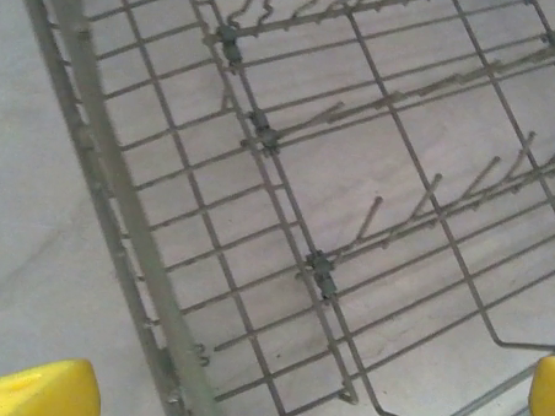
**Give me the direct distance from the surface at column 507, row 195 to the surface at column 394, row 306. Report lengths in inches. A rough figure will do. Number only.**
6

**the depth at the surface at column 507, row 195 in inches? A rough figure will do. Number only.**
17

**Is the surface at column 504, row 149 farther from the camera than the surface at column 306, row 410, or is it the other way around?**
surface at column 504, row 149

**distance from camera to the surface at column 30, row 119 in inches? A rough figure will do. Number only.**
14

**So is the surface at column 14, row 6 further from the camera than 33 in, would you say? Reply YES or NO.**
NO

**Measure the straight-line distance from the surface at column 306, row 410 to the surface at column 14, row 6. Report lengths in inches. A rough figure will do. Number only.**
15

